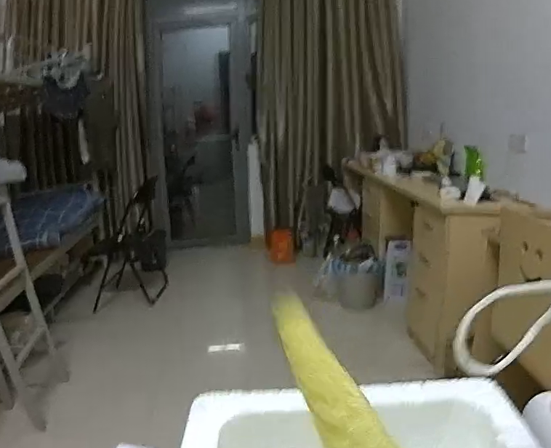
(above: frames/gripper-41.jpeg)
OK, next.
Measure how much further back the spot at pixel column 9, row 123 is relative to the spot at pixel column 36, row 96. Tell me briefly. It's 68 centimetres deeper.
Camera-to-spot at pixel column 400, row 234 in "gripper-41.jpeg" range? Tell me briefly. Looks like 252 centimetres.
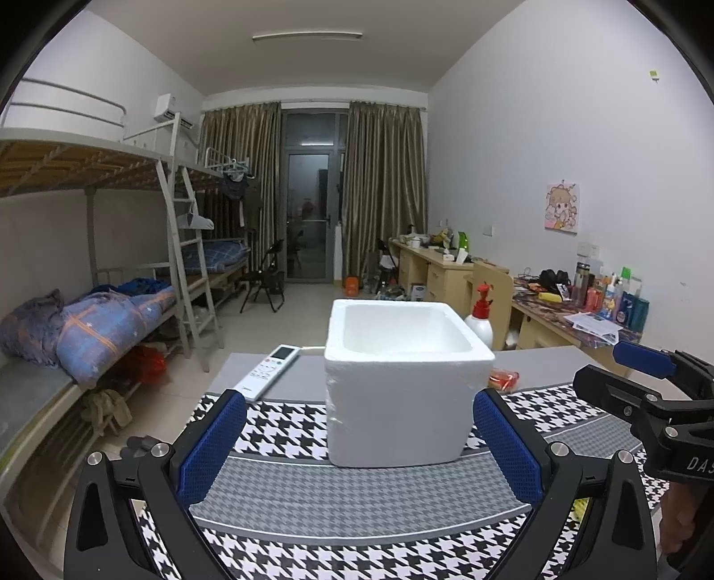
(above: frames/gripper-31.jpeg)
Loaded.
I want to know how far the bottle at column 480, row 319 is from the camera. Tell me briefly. Looks like 40 centimetres.
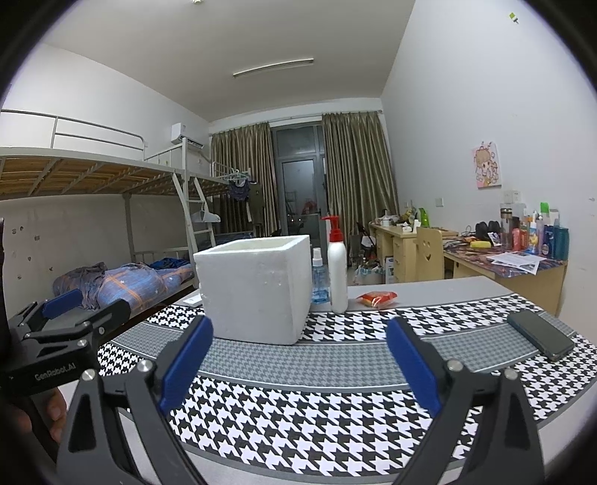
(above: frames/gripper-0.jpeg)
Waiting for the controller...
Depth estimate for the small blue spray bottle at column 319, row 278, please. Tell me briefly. Roughly 52 centimetres from the viewpoint.
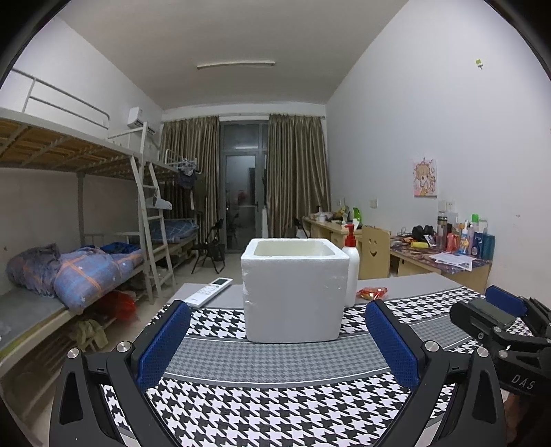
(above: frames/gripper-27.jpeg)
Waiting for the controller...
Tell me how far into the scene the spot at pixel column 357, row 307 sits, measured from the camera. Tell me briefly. Estimated at 47 centimetres.
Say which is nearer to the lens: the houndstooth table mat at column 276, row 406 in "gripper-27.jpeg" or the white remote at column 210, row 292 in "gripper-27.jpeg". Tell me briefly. The houndstooth table mat is in front.
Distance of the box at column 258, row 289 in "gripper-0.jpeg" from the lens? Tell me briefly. Maybe 34 centimetres.
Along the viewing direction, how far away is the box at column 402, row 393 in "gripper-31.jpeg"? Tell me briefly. Roughly 26 centimetres.
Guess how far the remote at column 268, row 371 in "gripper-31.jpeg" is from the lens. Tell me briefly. Close to 46 centimetres.
